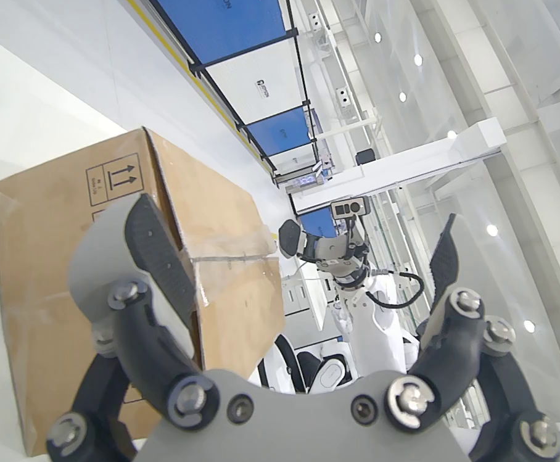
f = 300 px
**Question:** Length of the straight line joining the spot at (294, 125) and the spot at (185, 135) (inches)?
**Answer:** ~107.8 in.

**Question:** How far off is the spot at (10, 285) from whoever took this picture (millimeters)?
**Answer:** ~268 mm.

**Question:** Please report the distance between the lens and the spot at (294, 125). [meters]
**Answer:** ~4.828 m.

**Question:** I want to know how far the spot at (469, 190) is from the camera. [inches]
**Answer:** ~317.9 in.

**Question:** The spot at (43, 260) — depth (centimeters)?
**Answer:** ~26.6 cm.

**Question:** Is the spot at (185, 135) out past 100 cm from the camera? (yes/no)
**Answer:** Yes.

